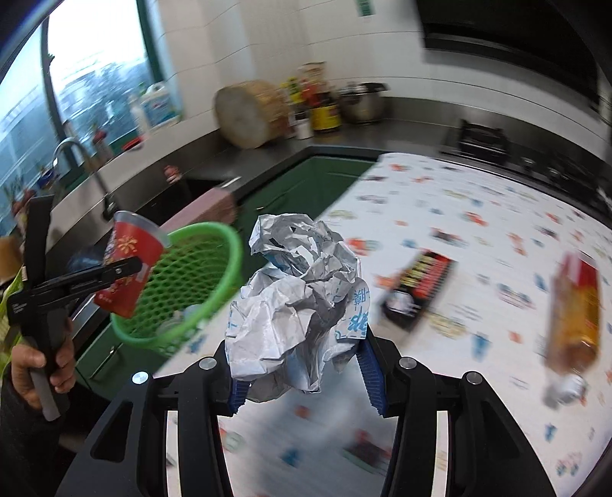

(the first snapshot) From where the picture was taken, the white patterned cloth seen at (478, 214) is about 314 millimeters away.
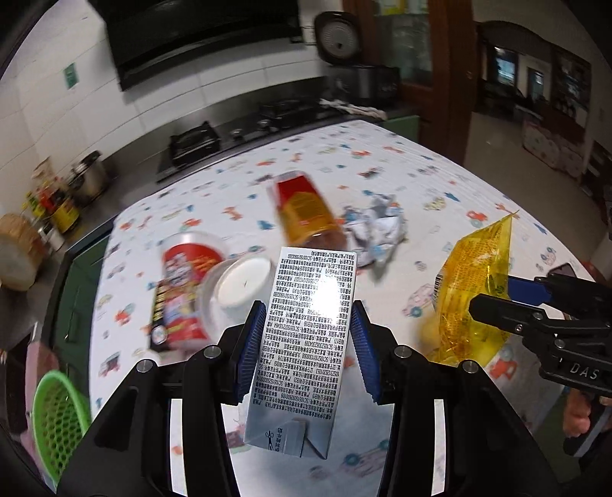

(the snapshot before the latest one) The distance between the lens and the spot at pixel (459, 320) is 203 millimeters.
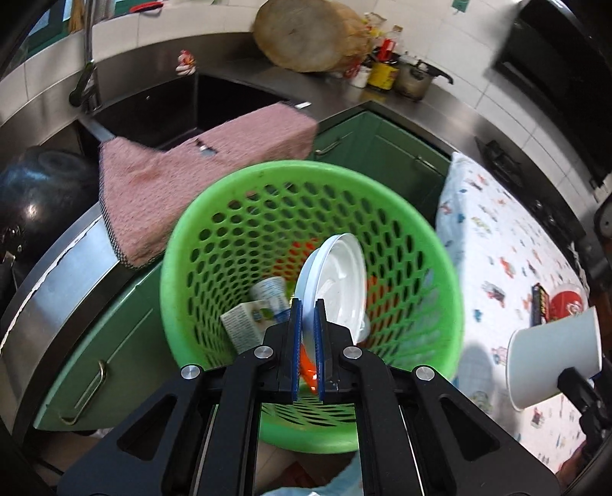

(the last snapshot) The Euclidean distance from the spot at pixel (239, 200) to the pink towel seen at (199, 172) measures 68 millimeters.
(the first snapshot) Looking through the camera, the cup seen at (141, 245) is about 227 millimeters away.
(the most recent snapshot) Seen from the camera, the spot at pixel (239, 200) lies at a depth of 228 millimeters.
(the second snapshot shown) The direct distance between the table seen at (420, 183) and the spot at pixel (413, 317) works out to 266 millimeters.
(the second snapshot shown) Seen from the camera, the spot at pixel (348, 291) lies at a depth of 109 millimeters.
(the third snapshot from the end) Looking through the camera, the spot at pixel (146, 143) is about 725 millimeters away.
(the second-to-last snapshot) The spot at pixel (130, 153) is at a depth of 844 millimeters.
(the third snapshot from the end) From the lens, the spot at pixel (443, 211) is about 338 millimeters away.
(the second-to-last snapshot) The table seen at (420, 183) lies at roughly 385 millimeters from the camera.
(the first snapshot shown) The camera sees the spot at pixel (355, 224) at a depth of 352 millimeters.
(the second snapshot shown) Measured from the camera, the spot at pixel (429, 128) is 898 millimeters away.
